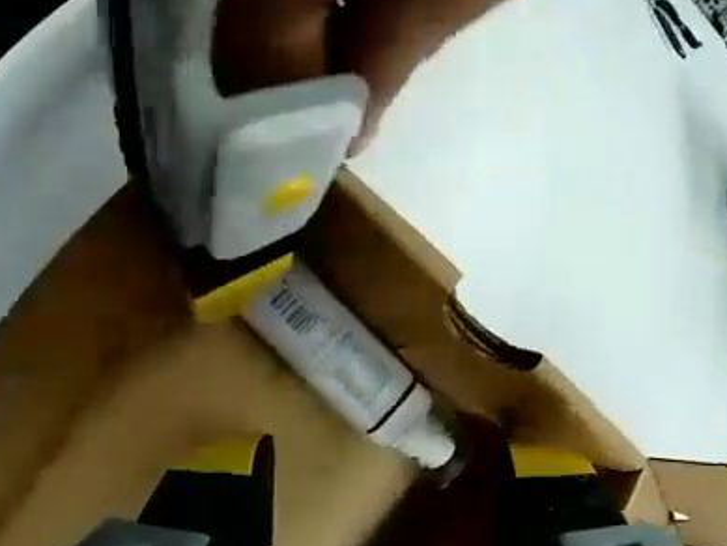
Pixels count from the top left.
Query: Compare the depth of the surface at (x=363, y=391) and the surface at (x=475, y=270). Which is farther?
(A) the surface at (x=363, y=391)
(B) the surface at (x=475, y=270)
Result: (B) the surface at (x=475, y=270)
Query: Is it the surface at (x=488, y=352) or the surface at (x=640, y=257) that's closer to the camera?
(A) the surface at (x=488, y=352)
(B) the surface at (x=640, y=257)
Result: (A) the surface at (x=488, y=352)
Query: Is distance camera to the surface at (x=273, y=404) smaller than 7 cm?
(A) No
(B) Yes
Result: (A) No
